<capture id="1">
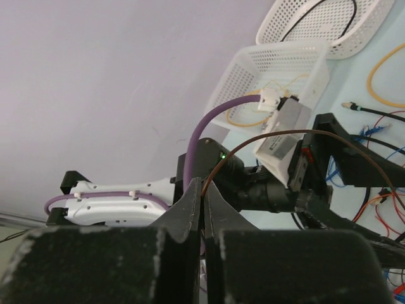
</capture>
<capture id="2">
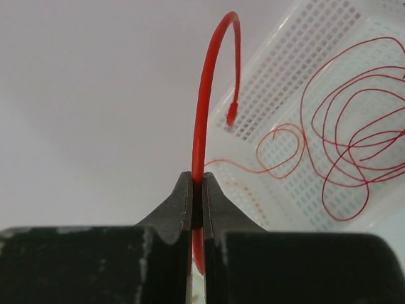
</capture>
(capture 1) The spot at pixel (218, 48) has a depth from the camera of 30.7 inches.
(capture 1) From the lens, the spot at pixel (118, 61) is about 26.4 inches away.
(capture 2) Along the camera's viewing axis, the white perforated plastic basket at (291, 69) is 16.6 inches out.
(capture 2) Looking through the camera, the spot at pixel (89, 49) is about 13.3 inches away.
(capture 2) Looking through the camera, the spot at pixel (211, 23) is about 14.4 inches away.
